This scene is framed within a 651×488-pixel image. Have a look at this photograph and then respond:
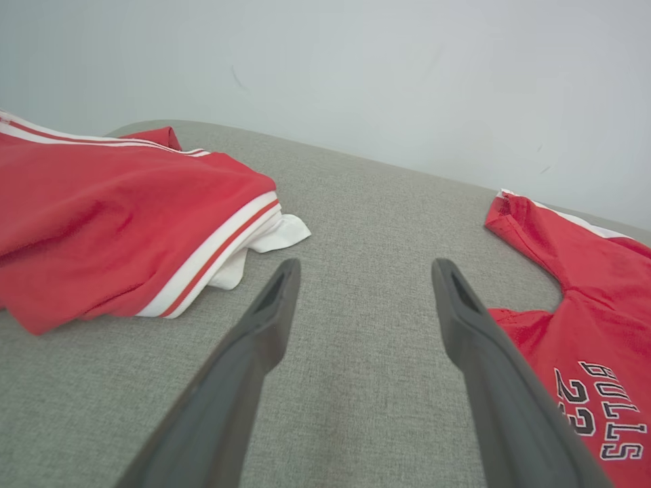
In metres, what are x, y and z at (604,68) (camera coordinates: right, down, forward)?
(0.429, -0.271, 0.454)

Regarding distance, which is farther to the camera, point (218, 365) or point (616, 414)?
point (616, 414)

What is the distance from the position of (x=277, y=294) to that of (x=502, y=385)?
0.060 meters

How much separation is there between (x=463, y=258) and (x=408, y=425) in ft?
0.492

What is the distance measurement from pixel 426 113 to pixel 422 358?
1.493ft

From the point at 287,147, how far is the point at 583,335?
34.9 centimetres

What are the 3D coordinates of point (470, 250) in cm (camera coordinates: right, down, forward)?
(12.8, 0.6, 28.7)

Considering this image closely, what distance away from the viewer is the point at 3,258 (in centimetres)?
17.6

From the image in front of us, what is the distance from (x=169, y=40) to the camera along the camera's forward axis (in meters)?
0.527

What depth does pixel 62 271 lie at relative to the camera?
0.602ft

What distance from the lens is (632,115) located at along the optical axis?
0.485 meters

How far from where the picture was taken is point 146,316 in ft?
0.627

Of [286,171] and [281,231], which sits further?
[286,171]

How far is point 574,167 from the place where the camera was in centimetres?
55.1

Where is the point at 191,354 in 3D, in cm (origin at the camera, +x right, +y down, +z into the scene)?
(-7.2, 5.9, 18.9)

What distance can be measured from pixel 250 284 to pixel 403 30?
453mm

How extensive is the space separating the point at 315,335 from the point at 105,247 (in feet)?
0.419

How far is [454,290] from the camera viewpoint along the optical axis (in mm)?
90

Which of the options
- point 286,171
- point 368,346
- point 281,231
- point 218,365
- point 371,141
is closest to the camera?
point 218,365

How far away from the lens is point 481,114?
52.3 centimetres

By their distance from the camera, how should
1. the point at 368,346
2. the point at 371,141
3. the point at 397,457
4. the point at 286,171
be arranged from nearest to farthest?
the point at 397,457 < the point at 368,346 < the point at 286,171 < the point at 371,141

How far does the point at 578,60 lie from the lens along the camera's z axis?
0.454 meters

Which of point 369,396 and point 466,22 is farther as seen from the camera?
point 466,22
